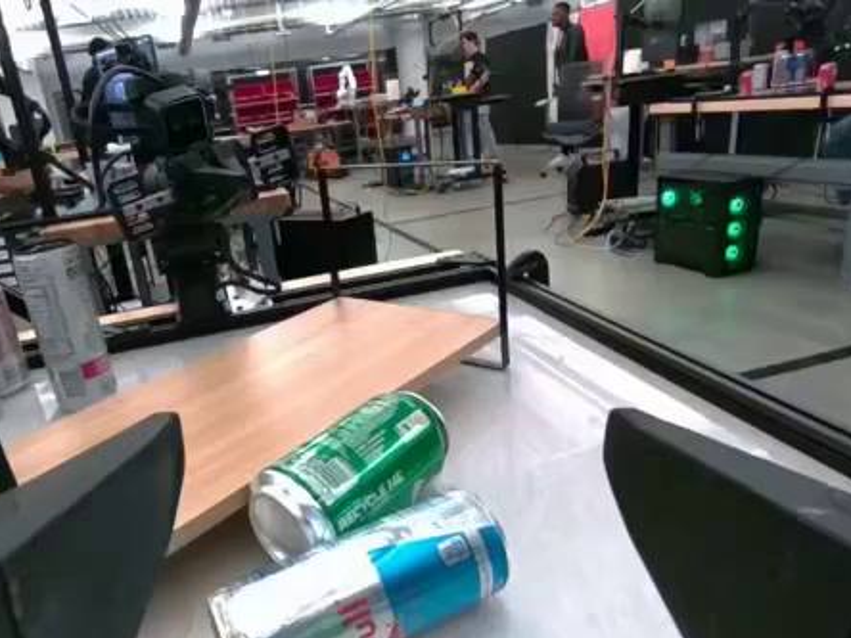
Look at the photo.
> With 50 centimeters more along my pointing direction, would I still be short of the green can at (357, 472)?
no
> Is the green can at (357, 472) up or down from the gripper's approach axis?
down
